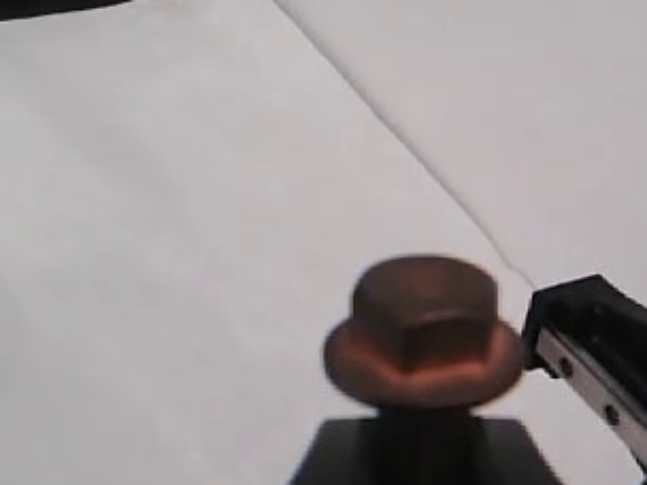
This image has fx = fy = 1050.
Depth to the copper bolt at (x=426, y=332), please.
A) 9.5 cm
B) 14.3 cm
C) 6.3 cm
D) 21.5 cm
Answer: A
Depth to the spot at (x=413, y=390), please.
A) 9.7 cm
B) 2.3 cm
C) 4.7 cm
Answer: A
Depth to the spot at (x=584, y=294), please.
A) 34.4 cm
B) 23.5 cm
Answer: B
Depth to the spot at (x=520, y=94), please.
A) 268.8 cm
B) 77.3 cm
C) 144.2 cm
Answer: B
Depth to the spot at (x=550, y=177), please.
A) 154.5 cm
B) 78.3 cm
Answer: B
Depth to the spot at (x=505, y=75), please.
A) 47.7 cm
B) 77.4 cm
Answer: B
